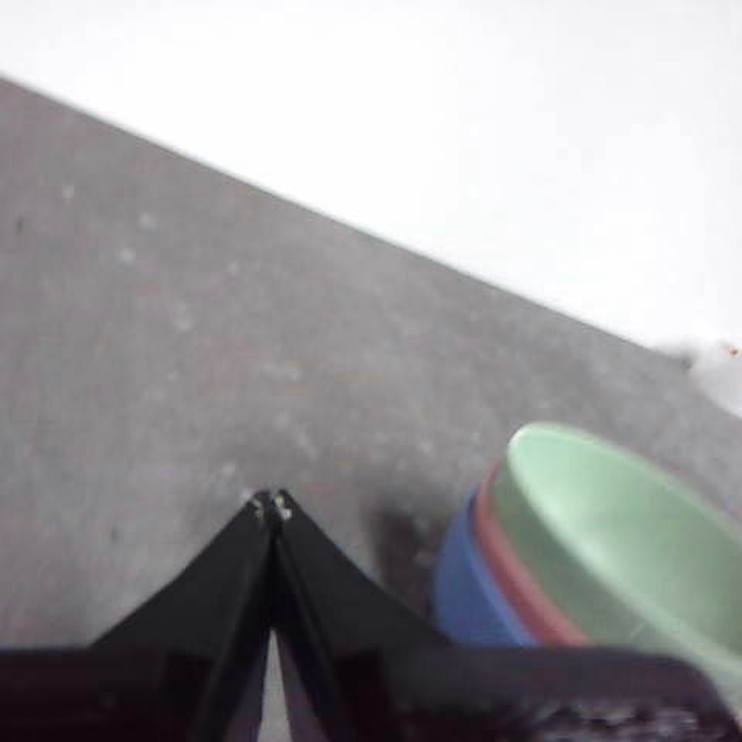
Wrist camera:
To center on the red bowl at 518,571, the arm must translate right.
For pointing at the red bowl at 518,571, the required shift in the wrist image is down.
Relative to the gripper, the green bowl at 623,534 is on the right.
On the wrist cam picture, the green bowl at 623,534 is away from where the fingers aim, vertically, by 15.1 centimetres down.
The axial distance from the jaws to the green bowl at 623,534 is 22.2 centimetres.
